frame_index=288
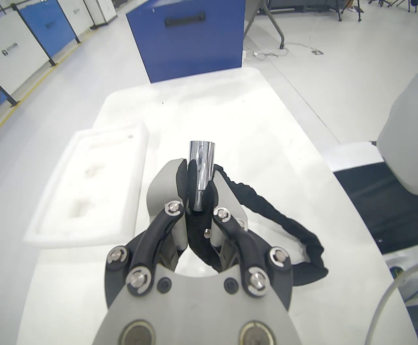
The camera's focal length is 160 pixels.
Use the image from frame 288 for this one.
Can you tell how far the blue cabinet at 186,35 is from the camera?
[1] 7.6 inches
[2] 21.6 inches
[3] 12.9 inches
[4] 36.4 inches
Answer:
2
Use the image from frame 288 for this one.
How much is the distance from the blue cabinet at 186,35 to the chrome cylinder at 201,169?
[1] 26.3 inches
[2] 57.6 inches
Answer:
1
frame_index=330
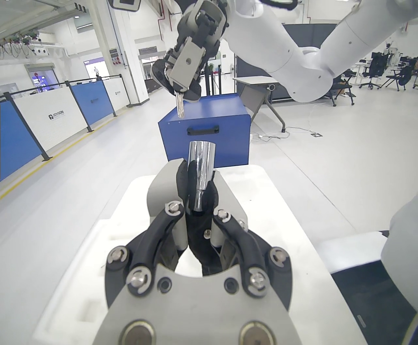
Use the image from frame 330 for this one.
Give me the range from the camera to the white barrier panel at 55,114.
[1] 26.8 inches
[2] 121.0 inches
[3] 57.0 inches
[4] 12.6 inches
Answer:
2
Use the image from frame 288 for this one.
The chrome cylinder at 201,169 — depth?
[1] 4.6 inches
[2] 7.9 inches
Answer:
1
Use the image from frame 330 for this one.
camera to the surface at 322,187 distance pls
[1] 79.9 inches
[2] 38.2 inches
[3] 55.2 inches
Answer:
3
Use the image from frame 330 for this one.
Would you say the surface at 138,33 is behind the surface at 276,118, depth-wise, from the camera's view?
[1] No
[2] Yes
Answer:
2
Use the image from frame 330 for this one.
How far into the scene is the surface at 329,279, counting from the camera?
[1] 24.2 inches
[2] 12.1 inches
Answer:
2
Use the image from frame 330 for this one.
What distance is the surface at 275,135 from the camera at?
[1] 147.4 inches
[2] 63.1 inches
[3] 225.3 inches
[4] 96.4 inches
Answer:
4
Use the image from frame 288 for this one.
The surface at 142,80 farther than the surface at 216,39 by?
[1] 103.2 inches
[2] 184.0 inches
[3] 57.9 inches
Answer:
3
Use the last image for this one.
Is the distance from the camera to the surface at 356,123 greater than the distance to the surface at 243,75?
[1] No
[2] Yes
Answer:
1
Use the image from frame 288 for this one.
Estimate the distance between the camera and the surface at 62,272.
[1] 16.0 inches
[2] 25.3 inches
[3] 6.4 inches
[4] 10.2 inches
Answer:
4
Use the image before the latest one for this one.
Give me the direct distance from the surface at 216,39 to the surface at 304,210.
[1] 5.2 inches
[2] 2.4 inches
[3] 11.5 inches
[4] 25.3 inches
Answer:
4
